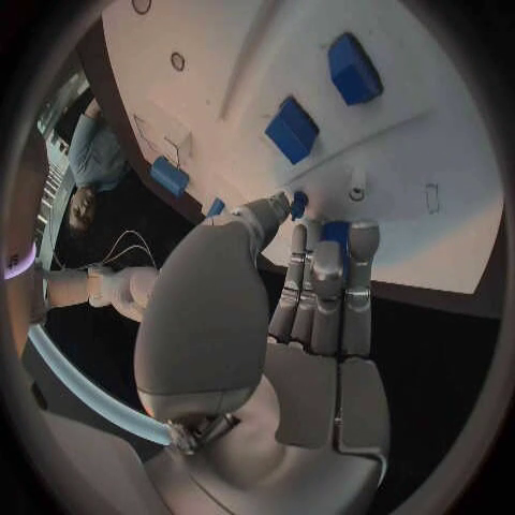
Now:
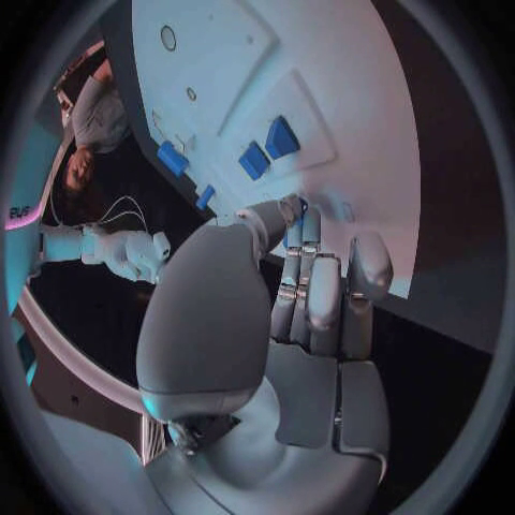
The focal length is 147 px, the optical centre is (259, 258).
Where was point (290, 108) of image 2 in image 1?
[362, 19]
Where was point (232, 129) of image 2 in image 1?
[245, 94]
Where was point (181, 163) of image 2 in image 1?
[180, 179]
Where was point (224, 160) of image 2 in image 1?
[235, 154]
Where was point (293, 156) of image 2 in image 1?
[364, 110]
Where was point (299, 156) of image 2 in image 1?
[376, 109]
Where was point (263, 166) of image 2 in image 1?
[310, 136]
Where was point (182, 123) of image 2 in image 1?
[172, 121]
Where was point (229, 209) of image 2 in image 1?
hidden
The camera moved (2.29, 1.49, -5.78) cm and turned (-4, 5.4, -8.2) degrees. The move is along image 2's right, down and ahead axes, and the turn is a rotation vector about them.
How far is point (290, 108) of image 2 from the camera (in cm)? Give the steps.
Same point in image 1: (362, 19)
Lens distortion: too large to triangulate
Depth by eye ~ 7.2 cm
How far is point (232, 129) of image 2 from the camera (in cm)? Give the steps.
Same point in image 1: (245, 94)
Lens distortion: too large to triangulate
Depth by eye ~ 11.7 cm
